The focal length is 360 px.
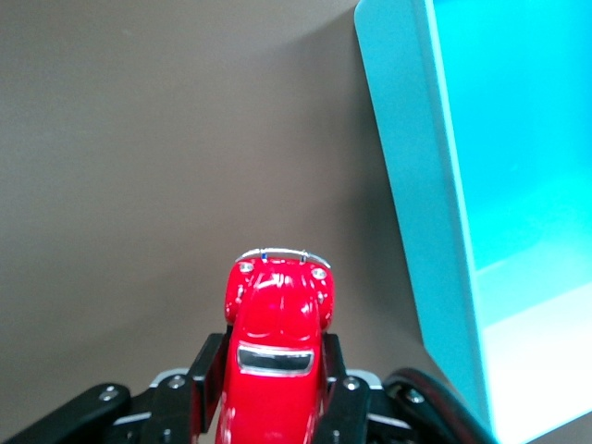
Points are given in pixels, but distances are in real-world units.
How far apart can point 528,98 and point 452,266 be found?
182mm

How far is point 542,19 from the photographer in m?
0.276

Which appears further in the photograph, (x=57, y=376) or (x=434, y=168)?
(x=57, y=376)

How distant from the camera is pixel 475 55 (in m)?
0.272

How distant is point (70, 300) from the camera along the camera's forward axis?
250mm

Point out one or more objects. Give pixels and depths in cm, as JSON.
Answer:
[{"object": "red beetle toy", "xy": [276, 319], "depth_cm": 14.2}, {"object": "blue box", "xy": [421, 194], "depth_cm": 22.7}]

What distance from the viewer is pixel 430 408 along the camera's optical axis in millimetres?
102

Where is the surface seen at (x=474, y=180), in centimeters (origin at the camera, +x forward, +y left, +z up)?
(30.3, -15.0, 3.6)

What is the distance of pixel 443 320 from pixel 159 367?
21.9cm

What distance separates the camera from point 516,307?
1.150 ft

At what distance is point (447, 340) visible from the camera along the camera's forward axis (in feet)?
0.861

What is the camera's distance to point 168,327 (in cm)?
27.1

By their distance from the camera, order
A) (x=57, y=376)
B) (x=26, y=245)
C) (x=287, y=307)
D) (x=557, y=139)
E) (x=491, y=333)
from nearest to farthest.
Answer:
(x=287, y=307) < (x=26, y=245) < (x=57, y=376) < (x=557, y=139) < (x=491, y=333)

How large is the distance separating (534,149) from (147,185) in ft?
1.036

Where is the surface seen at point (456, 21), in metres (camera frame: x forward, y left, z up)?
(0.261, -0.117, 0.149)

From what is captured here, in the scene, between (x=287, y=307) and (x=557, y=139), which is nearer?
(x=287, y=307)

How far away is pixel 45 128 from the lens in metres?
0.220

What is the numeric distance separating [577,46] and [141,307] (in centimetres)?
40.2
